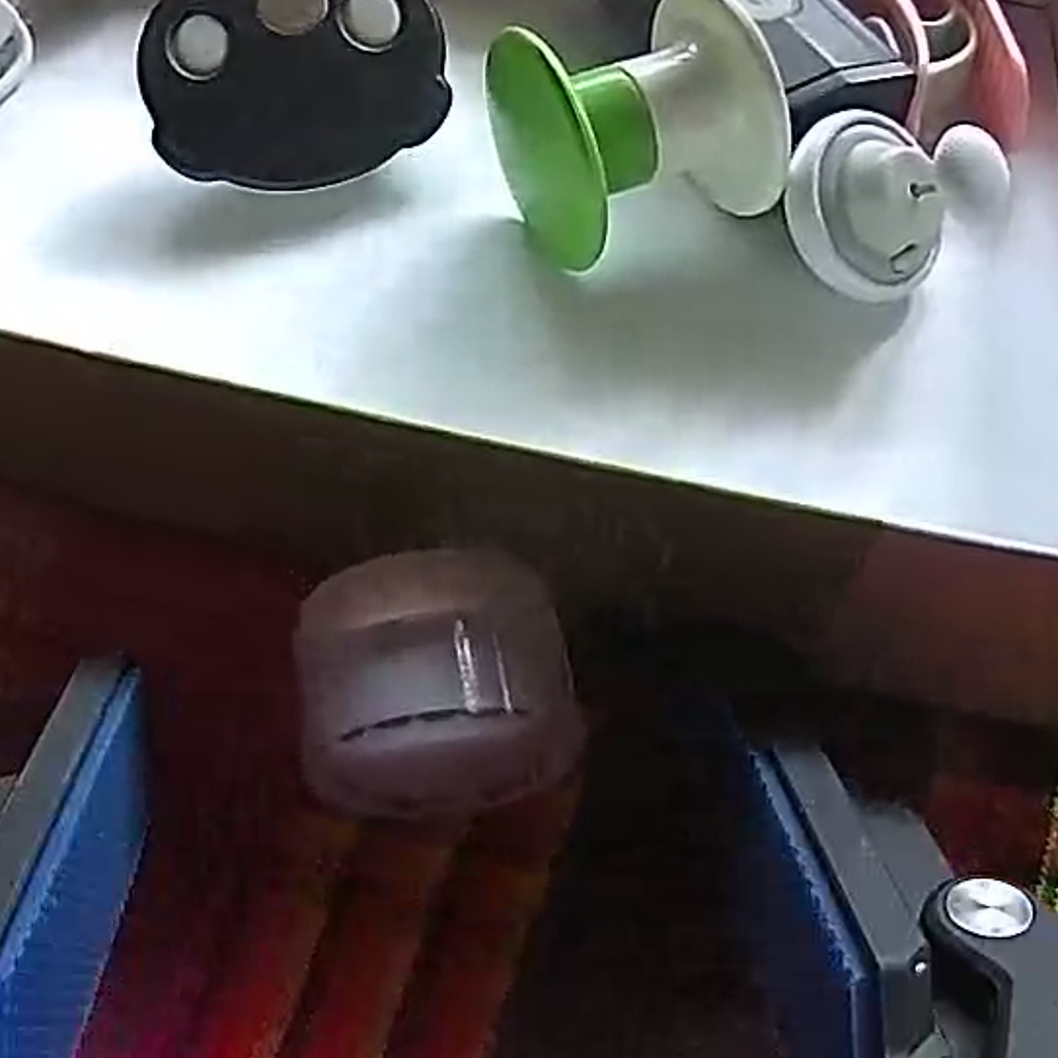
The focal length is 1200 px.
<question>For someone looking through this camera's viewfinder, is the pink clip on their right or left?</question>
<answer>right</answer>
<question>Moving the pink clip the greatest distance sideways to touch a side border, which border, right or left, would it touch?</question>
<answer>left</answer>
